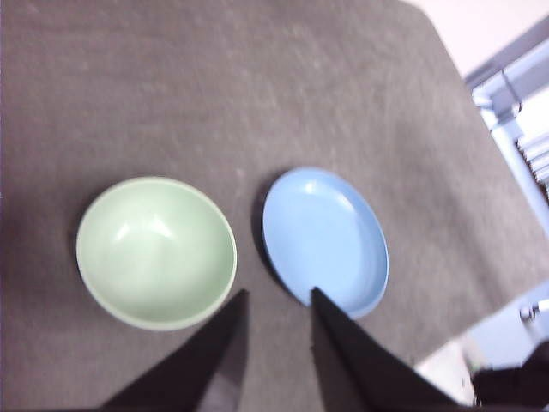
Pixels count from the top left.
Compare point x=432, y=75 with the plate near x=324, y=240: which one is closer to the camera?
the plate near x=324, y=240

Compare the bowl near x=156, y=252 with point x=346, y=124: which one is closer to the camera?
the bowl near x=156, y=252

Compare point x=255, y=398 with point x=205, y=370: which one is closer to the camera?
point x=205, y=370

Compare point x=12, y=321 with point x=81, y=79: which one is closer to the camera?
point x=12, y=321

